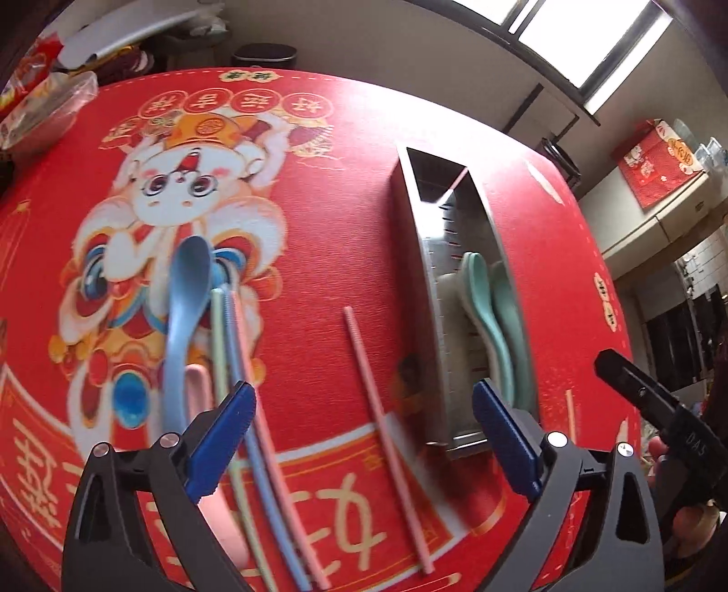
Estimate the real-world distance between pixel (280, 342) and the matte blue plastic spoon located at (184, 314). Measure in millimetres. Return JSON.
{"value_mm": 69}

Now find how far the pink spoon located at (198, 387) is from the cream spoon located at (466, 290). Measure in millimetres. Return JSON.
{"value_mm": 213}

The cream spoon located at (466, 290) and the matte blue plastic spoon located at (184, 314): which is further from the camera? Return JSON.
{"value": "cream spoon"}

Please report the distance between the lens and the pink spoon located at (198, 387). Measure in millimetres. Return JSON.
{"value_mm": 145}

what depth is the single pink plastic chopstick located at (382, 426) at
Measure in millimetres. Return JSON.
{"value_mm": 180}

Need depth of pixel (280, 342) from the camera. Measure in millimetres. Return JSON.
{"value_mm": 186}

